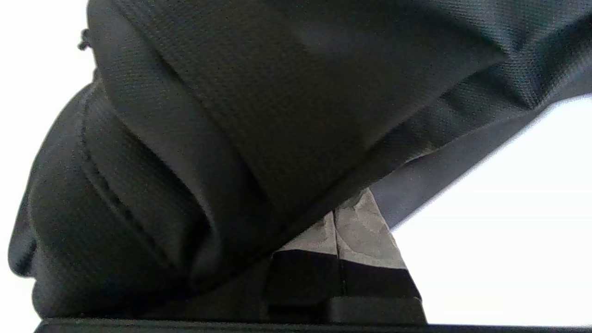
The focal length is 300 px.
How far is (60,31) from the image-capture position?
0.995 ft

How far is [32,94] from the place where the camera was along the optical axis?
271 mm

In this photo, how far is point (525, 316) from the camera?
30.2cm

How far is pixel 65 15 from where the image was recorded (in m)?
0.314

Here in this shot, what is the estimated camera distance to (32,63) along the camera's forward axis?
289 mm

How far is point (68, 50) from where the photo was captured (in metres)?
0.289

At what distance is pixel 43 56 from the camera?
29.1 centimetres

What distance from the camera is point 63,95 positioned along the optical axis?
263 millimetres

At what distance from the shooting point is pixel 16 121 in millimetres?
259
